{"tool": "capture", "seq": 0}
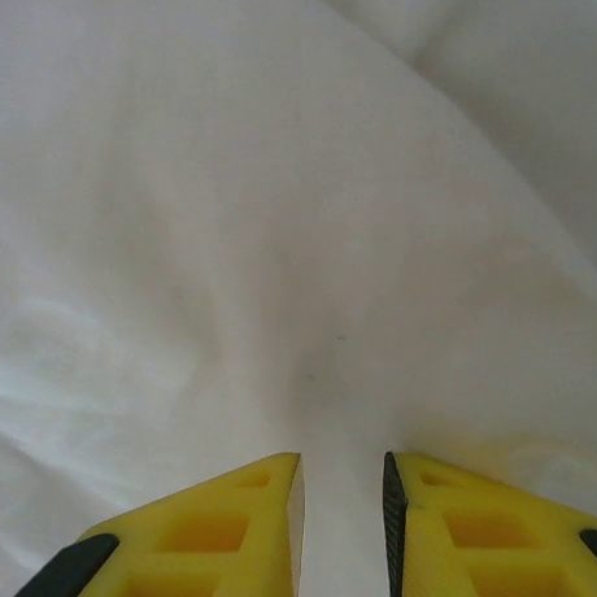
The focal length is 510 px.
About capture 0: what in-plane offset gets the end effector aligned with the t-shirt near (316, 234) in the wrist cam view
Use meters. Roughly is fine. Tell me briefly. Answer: 0.01 m left and 0.04 m up.
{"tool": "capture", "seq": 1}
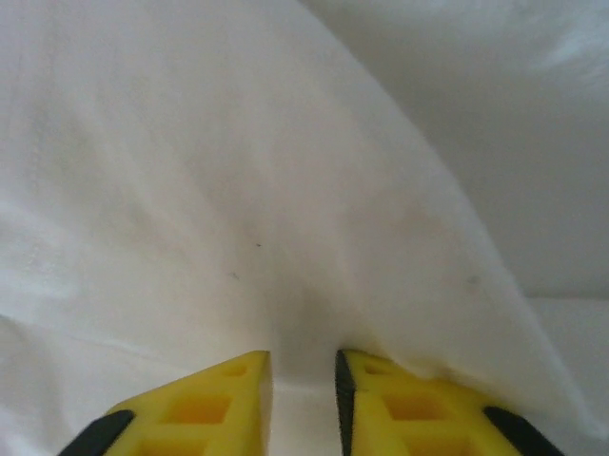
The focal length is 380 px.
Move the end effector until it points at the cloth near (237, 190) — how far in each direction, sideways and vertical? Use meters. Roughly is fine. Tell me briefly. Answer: About 0.01 m left and 0.04 m up.
